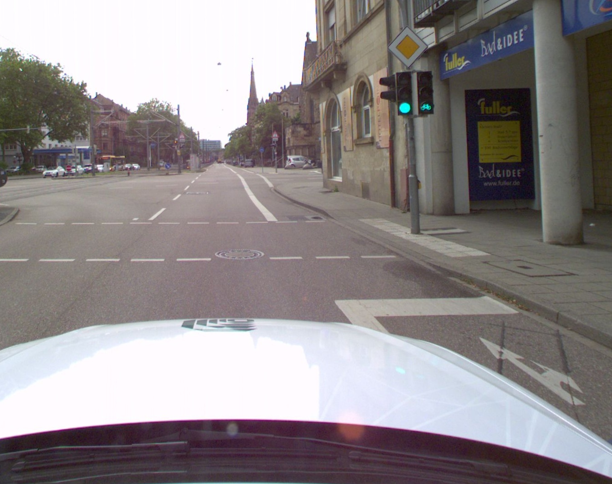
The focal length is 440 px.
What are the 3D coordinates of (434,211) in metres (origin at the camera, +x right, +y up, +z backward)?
(2.95, 0.79, -11.58)

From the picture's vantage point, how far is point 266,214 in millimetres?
12145

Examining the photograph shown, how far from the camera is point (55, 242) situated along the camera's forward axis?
295 inches

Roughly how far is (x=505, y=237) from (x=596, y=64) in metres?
5.99

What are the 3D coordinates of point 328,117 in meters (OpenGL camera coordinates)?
(0.92, 5.34, -19.43)

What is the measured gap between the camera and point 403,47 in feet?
28.1

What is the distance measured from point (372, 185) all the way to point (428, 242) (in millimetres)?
6410

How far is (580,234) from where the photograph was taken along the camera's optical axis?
7918mm

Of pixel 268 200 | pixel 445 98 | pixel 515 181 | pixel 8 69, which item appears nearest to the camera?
pixel 445 98

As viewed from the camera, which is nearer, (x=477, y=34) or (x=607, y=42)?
(x=477, y=34)

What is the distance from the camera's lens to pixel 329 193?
17.8 m

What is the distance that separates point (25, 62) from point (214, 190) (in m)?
53.4

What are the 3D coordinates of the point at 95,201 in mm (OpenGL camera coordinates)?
(-7778, 1325, -15310)

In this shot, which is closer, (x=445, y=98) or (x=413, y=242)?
(x=413, y=242)

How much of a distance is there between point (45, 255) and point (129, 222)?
387cm

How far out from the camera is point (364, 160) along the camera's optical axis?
15.0m

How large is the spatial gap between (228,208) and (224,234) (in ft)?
16.8

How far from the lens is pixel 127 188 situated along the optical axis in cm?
2197

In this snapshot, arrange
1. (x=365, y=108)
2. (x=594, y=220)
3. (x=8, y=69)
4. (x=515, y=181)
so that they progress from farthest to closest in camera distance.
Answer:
1. (x=8, y=69)
2. (x=365, y=108)
3. (x=515, y=181)
4. (x=594, y=220)

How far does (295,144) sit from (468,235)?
207 feet

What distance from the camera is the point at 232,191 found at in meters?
21.5

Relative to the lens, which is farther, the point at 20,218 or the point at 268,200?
the point at 268,200

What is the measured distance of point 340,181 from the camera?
58.5 ft
